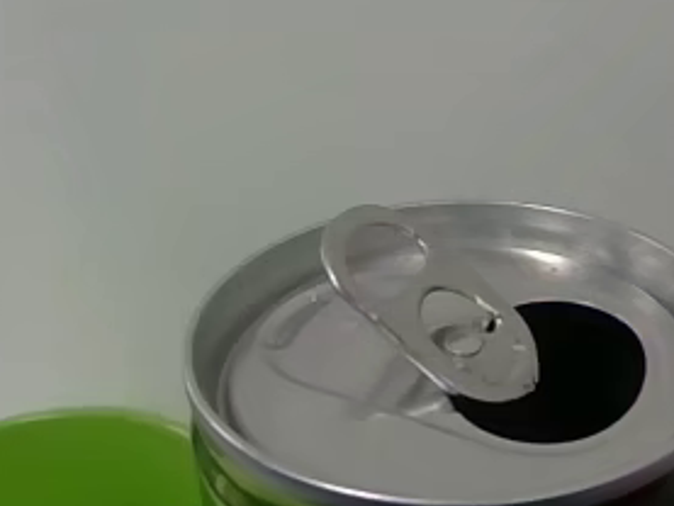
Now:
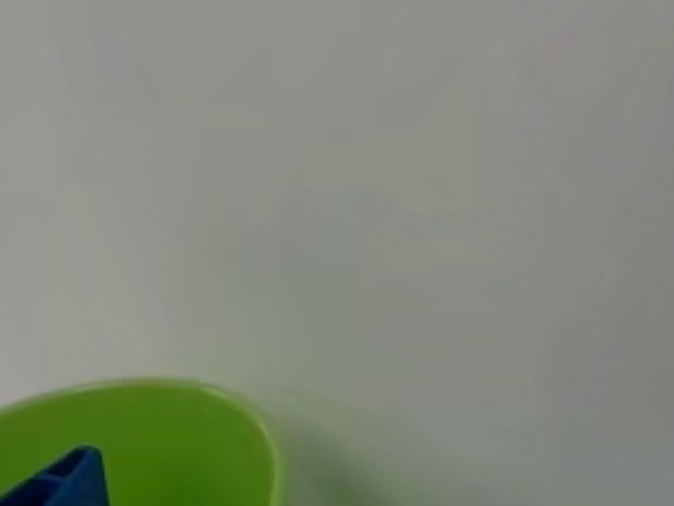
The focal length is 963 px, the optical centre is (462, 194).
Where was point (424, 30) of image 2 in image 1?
[410, 65]
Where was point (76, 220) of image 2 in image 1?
[26, 229]
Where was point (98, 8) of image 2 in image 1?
[48, 10]
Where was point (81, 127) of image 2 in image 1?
[30, 134]
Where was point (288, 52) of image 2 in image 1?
[257, 75]
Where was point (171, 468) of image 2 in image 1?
[127, 502]
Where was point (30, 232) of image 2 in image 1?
out of view
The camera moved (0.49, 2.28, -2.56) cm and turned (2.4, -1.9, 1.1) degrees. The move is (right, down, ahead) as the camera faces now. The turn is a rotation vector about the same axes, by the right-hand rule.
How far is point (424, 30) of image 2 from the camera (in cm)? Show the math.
Match in image 1: (410, 65)
Lens distortion: small
Corrected for the turn = (410, 65) rotated by (-2.4, 1.9, -1.1) degrees = (440, 107)
Parallax in y = 107 - 30 = 77 px
Pixels from centre = 107 - 194 = -87 px
Depth = (focal length · move down - pixels from centre · move ahead) / parallax = (963 · 2.28 - (-87) · (-2.56)) / 77 = (2195.64 - 222.72) / 77 = 1972.92 / 77 = 25.6 cm
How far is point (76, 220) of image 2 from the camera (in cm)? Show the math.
Match in image 1: (26, 229)
Lens distortion: small
Corrected for the turn = (26, 229) rotated by (-2.4, 1.9, -1.1) degrees = (64, 277)
Parallax in y = 277 - 220 = 57 px
Pixels from centre = 277 - 194 = 83 px
Depth = (focal length · move down - pixels from centre · move ahead) / parallax = (963 · 2.28 - 83 · (-2.56)) / 57 = (2195.64 - (-212.48)) / 57 = 2408.12 / 57 = 42.2 cm
